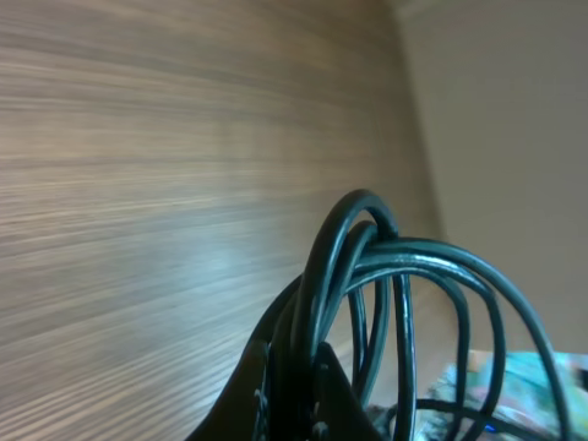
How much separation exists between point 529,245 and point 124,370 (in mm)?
780

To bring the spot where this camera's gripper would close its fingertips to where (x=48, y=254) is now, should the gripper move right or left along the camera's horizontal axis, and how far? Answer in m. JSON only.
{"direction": "left", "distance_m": 0.197}

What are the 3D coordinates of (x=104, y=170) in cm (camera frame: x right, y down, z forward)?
(-17.4, -4.6, 36.2)

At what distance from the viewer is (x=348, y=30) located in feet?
2.36

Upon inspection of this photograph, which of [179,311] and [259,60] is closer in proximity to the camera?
[179,311]

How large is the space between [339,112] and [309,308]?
601 mm

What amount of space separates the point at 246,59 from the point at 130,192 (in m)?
0.25

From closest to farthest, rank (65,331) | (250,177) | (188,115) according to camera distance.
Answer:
(65,331)
(188,115)
(250,177)

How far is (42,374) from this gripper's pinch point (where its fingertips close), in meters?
0.29

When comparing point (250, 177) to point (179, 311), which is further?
point (250, 177)

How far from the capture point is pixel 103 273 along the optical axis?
0.35 metres

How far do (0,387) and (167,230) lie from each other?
18.1 centimetres

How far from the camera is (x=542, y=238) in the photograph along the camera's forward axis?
2.583 ft

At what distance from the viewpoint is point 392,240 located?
133mm

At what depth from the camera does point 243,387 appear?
0.225ft

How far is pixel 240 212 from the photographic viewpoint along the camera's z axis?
18.56 inches

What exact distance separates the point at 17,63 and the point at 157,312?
0.806ft

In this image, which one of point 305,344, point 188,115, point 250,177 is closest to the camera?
point 305,344

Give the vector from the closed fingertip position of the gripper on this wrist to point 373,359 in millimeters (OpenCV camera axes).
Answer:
(32, 19, 56)

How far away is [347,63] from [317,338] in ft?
2.24

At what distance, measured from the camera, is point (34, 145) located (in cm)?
32.3

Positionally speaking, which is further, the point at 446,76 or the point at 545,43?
the point at 446,76

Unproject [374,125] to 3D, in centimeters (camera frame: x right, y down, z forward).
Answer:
(14.8, -17.5, 73.4)

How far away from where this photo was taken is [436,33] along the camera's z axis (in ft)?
2.80

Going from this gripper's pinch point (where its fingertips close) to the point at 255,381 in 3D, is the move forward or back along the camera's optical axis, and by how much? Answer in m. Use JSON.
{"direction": "back", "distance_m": 0.024}

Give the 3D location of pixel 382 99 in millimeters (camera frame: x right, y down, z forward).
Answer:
(173, -235, 774)

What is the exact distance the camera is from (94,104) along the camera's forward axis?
1.194 feet
